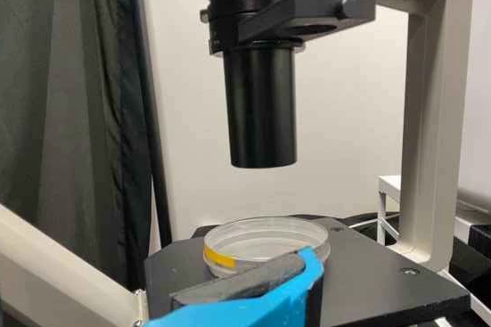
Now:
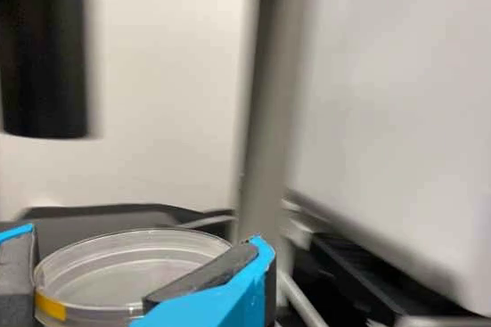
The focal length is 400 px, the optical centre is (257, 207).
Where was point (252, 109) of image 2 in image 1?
[410, 118]
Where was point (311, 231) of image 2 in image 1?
[471, 223]
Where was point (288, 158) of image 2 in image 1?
[450, 156]
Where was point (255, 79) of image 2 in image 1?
[410, 92]
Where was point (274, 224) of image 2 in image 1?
[441, 219]
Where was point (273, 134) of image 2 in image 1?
[433, 138]
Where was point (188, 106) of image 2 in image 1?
[324, 119]
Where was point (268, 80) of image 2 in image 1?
[424, 91]
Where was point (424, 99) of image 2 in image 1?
out of view
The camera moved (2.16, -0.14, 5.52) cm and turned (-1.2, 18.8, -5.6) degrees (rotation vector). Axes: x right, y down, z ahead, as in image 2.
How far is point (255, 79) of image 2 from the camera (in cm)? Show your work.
Same point in image 1: (410, 92)
Lens distortion: small
Without the rotation = (410, 92) rotated by (1.2, -18.8, 5.6) degrees = (282, 100)
Parallax in x = 282 - 255 = 27 px
Pixels from centre = 282 - 257 = 25 px
Depth = (focal length * move right - pixels from centre * move ahead) / parallax = (400 * 2.16 - 25 * 5.52) / 27 = (864 - 138) / 27 = 726 / 27 = 26.9 cm
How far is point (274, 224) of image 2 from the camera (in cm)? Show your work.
Same point in image 1: (441, 219)
Lens distortion: small
Without the rotation = (441, 219) rotated by (1.2, -18.8, 5.6) degrees = (297, 220)
Parallax in x = 297 - 274 = 23 px
Pixels from centre = 297 - 257 = 40 px
Depth = (focal length * move right - pixels from centre * move ahead) / parallax = (400 * 2.16 - 40 * 5.52) / 23 = (864 - 220.8) / 23 = 643.2 / 23 = 28.0 cm
